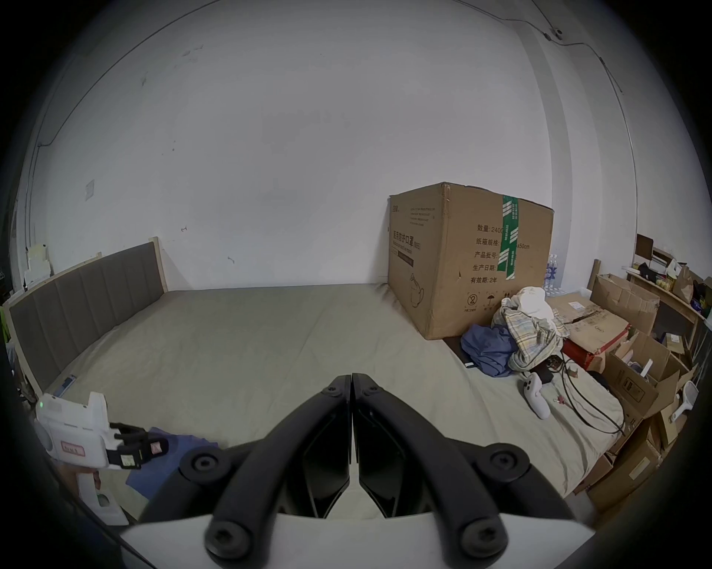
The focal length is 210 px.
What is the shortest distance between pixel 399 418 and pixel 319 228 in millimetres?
1116

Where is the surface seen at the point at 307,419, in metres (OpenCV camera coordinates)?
(-0.018, 0.048, 0.065)

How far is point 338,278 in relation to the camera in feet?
3.952

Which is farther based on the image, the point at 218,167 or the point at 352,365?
the point at 218,167

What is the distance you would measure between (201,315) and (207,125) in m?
1.107

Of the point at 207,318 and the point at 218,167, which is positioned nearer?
the point at 207,318

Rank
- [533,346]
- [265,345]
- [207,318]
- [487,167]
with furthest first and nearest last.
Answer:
[487,167] > [207,318] > [265,345] > [533,346]

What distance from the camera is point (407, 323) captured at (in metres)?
0.774

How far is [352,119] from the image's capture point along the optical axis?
2.993 feet

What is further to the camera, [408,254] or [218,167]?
[218,167]

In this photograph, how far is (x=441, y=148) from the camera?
100.1 cm

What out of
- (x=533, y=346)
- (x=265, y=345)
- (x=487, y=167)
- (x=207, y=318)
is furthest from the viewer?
(x=487, y=167)

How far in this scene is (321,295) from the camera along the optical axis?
1.026 metres

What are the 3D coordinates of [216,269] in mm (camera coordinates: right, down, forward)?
(-849, -98, 1103)

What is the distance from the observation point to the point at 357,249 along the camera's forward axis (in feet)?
3.815

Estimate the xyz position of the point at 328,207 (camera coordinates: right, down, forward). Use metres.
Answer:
(-0.146, -0.415, 1.069)

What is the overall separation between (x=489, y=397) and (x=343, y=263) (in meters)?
0.961

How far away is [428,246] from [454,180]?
2.458 feet

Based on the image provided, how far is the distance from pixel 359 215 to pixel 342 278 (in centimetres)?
36.9

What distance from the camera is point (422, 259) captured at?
0.700 meters

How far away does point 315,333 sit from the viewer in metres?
0.695

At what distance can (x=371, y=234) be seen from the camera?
45.02 inches

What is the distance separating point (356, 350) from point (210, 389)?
1.395ft
